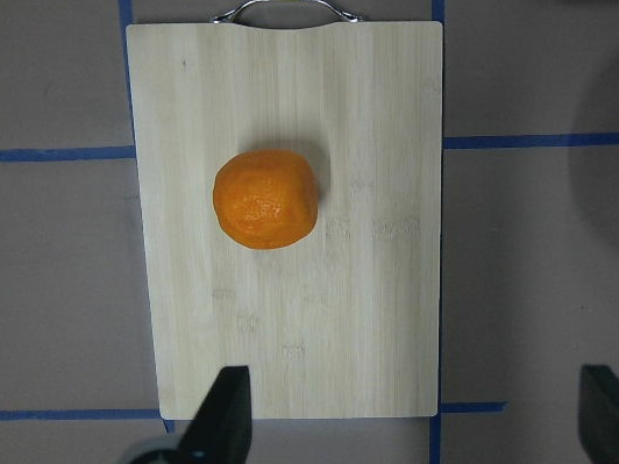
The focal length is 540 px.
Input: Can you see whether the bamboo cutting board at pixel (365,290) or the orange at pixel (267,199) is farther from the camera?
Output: Between the bamboo cutting board at pixel (365,290) and the orange at pixel (267,199), the one lying at greater depth is the bamboo cutting board.
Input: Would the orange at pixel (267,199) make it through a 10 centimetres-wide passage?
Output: Yes
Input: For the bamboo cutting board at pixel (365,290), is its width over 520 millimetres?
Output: No
